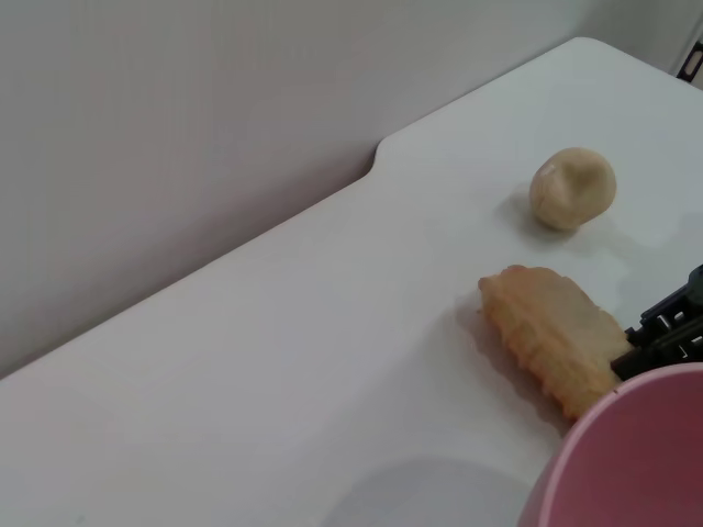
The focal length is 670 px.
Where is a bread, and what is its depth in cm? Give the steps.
Position in the image: (560, 335)
Endpoints: (517, 360), (588, 296)
Span in pixels = √((588 - 517)² + (360 - 296)²) = 96 px
Physical span ≈ 5.7 cm
Depth = focal length × physical span / span in pixels = 670 × 5.7 / 96 = 39.8 cm
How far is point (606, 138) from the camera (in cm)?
61.1
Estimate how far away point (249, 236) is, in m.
0.479
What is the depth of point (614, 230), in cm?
51.1
